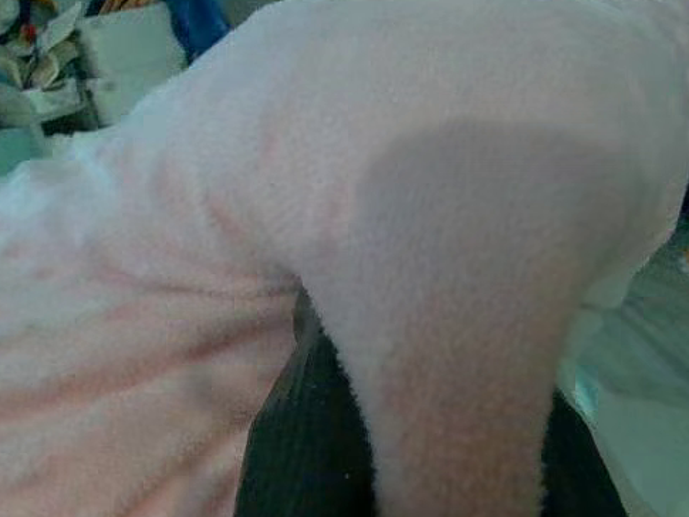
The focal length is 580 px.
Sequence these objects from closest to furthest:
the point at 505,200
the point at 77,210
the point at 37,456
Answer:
the point at 505,200 → the point at 37,456 → the point at 77,210

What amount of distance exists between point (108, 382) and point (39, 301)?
0.037 metres

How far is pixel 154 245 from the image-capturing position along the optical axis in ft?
0.368

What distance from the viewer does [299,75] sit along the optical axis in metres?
0.084

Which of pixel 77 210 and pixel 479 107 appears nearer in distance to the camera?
pixel 479 107

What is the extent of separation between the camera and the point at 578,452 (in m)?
0.061

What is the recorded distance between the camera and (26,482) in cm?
9.6

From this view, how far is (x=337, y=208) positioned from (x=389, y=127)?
12mm

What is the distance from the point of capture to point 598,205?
6.8 centimetres

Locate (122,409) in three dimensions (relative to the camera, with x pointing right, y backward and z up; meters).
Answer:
(-0.038, -0.100, -0.026)

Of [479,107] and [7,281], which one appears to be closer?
[479,107]

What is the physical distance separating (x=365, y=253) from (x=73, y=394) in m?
0.068

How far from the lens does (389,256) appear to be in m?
0.062

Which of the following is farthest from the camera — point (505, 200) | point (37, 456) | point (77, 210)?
point (77, 210)

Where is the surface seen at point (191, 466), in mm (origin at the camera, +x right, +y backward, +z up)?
(-25, -95, -34)

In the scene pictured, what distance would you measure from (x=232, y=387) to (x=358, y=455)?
48mm

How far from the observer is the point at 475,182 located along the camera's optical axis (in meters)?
0.065

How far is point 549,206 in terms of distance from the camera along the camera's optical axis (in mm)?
64

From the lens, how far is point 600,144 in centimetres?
7.3

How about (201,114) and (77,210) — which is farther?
(77,210)

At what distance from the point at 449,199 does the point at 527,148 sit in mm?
13

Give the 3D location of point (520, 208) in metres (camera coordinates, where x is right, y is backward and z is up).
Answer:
(0.019, -0.063, 0.005)

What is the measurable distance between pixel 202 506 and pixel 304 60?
0.070 m
